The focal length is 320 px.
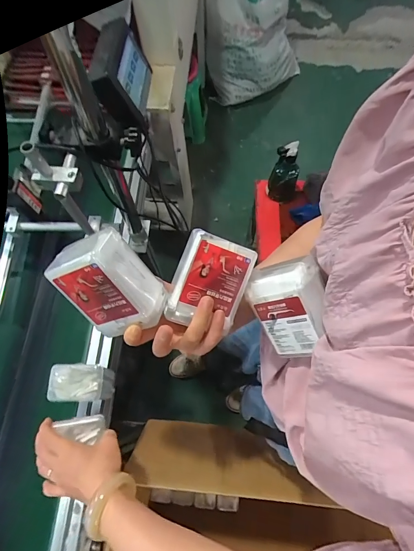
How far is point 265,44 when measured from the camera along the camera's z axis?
125.8 centimetres

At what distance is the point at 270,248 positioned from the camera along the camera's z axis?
0.885 metres

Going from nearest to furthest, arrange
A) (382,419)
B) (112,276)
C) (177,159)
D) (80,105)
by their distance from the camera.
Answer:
(382,419) → (112,276) → (80,105) → (177,159)

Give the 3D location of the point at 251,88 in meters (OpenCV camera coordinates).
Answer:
(0.203, -0.850, 1.462)

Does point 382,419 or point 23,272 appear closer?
point 382,419

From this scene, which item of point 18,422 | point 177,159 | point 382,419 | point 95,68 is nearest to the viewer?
point 382,419

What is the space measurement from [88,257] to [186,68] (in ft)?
4.250

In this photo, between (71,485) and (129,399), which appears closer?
(71,485)

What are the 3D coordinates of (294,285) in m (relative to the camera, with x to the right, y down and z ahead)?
(0.091, 0.010, 0.334)

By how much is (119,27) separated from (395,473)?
60.0 cm

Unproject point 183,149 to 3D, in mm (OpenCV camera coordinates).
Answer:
(-75, -403, 1025)

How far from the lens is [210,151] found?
1587 millimetres

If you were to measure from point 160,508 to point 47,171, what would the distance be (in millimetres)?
811

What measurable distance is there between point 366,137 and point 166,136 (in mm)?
755

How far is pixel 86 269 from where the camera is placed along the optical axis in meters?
0.303

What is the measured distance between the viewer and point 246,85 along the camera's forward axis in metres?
1.462

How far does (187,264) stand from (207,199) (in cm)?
114.0

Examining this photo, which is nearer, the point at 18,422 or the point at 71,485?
the point at 71,485

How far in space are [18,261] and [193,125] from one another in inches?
43.35

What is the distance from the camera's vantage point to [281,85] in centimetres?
153.6

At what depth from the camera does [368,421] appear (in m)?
0.233

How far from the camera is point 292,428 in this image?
0.373m

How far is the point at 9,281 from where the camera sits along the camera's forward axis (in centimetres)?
67.1
